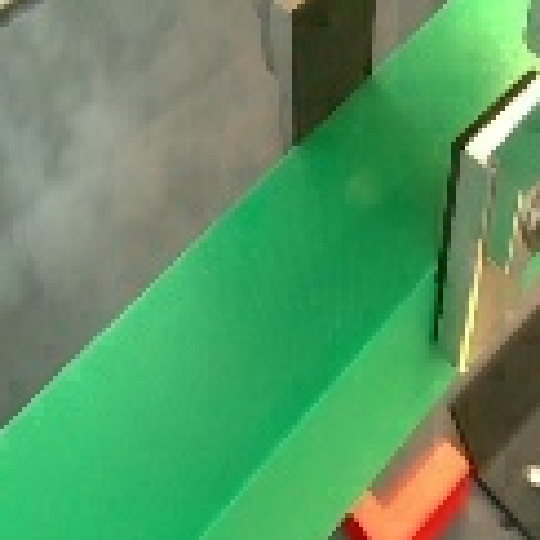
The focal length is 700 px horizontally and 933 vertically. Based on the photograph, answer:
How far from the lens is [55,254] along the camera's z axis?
448 millimetres

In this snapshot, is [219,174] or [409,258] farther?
[219,174]

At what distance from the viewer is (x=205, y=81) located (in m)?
0.492

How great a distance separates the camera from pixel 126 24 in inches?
18.72

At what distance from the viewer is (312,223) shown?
0.153 m

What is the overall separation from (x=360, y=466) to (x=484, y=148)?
0.202 ft

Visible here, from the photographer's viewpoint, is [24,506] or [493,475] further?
[493,475]

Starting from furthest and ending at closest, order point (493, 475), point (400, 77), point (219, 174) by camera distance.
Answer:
point (219, 174)
point (493, 475)
point (400, 77)

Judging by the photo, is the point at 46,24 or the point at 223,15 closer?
the point at 46,24

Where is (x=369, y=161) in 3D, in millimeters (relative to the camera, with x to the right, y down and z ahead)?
(23, -18, 161)

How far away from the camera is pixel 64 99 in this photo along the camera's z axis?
45.8cm

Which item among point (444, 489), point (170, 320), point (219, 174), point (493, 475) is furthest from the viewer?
point (219, 174)

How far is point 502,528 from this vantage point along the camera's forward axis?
0.394 metres

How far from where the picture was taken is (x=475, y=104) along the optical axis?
0.543 feet

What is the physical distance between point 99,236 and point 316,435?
0.347m

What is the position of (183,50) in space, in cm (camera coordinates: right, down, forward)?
(-5.6, -10.8, 48.8)

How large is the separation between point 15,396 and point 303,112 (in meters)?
0.329

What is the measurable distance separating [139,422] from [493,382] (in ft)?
1.062

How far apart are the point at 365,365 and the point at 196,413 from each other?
0.033m

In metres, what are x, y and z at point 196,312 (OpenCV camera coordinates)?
(-0.014, 0.007, 0.143)

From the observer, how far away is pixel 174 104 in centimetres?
48.3

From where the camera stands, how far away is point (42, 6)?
459mm
